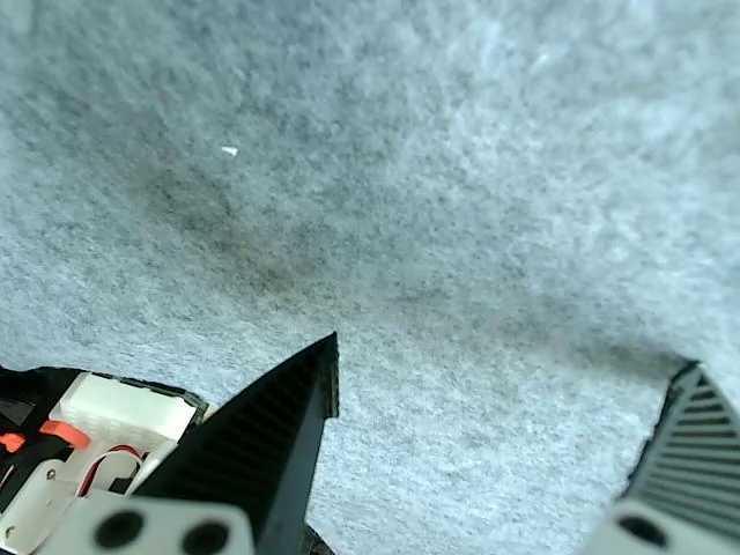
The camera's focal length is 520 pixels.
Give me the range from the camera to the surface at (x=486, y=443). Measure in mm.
166 mm

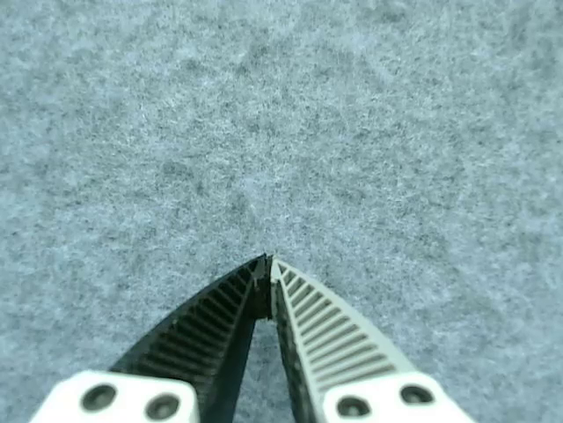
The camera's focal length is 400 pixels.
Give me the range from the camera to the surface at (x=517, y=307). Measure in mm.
137 mm

